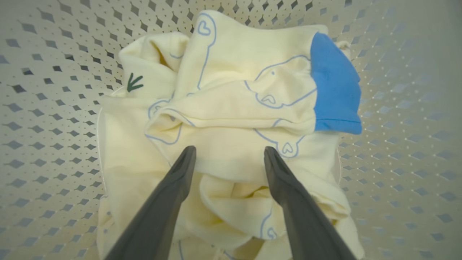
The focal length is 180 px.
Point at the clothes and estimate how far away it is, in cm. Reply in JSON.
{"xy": [231, 108], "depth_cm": 11.2}
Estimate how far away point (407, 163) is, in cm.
11.9
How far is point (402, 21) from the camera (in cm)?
10.3
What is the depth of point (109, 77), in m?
0.146
